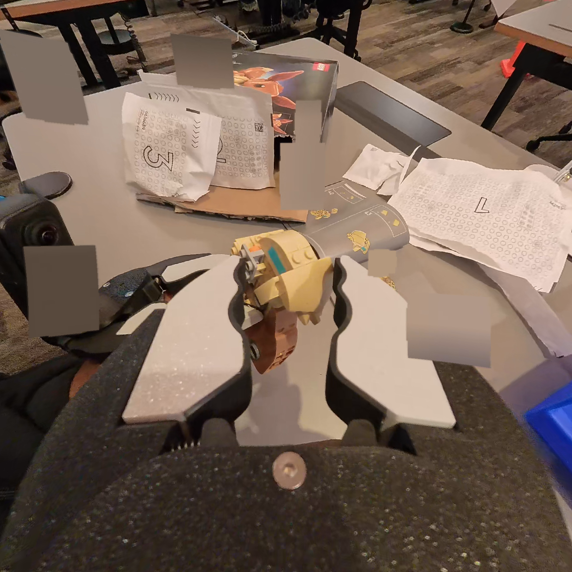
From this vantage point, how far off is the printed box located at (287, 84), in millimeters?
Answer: Approximately 460 mm
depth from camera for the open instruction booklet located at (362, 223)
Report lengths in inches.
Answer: Approximately 13.7 in
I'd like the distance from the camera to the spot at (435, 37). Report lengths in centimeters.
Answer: Approximately 291.0 cm
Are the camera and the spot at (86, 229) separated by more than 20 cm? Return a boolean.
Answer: True
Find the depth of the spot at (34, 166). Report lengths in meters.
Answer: Approximately 0.458 m
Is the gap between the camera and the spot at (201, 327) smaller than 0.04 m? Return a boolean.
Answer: False
